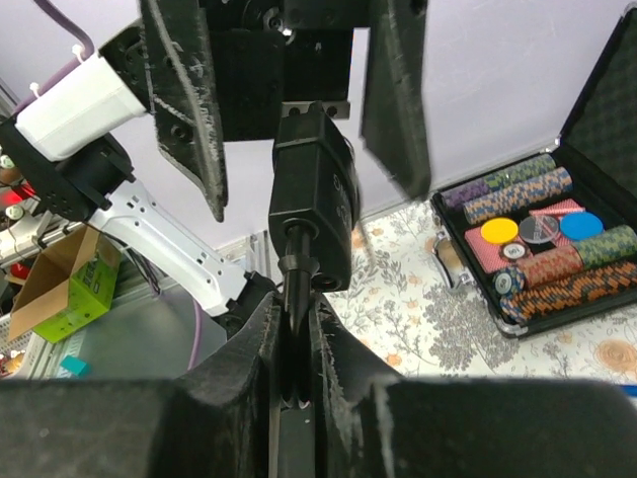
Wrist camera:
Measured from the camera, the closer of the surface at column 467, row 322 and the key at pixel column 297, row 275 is the key at pixel column 297, row 275.
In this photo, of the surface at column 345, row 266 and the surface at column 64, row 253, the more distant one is the surface at column 64, row 253.
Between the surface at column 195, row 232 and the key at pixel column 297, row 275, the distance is 0.789 metres.
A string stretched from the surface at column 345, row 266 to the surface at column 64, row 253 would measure 1.024 metres.
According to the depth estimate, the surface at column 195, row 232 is 0.886 metres from the camera.
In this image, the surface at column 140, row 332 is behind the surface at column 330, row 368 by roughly 0.740 metres.
